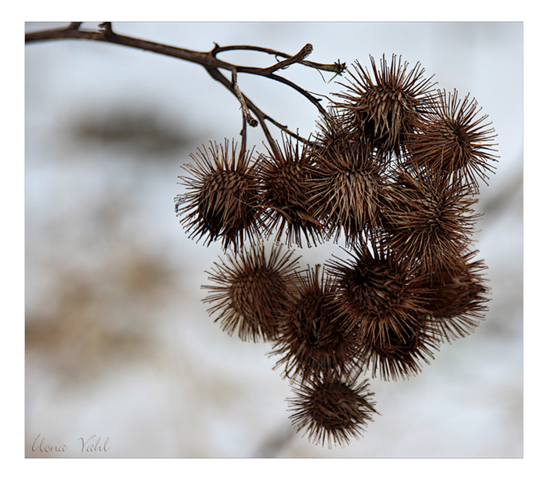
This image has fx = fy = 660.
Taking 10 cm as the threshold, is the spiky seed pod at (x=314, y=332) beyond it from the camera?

Yes

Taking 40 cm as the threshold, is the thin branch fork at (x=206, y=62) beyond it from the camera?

No

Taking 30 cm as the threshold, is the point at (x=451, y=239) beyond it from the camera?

No

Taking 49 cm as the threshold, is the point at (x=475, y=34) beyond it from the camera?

No

